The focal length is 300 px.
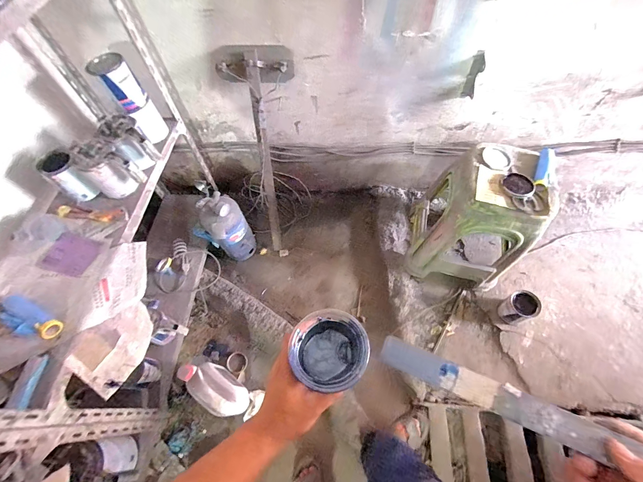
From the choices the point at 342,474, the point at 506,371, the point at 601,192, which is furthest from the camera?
the point at 601,192

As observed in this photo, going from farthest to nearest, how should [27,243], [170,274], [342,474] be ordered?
[170,274] → [342,474] → [27,243]

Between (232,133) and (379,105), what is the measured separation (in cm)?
64.5

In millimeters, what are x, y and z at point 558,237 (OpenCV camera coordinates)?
(1180, -17, 1489)

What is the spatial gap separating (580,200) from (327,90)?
142.4 cm

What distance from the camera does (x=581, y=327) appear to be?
1.316m

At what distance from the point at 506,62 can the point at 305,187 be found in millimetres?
981

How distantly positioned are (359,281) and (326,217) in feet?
1.494

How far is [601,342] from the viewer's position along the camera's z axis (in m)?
1.272

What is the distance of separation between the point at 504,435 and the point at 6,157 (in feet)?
6.260

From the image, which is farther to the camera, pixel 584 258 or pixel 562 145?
pixel 584 258

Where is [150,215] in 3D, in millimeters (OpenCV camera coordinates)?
(-884, -134, 1547)

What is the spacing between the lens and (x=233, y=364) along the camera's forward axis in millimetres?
1277

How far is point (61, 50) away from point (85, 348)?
962 millimetres

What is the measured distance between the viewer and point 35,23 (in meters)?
0.895

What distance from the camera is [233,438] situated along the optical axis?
34.6cm

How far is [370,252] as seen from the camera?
149.3 centimetres

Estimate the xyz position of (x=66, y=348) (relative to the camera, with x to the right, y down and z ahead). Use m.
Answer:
(-0.617, 0.261, 0.727)

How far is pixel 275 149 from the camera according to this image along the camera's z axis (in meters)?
1.416

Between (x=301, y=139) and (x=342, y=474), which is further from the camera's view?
(x=301, y=139)

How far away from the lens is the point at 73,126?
1.221 meters

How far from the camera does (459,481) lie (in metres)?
1.058

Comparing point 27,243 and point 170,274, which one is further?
point 170,274
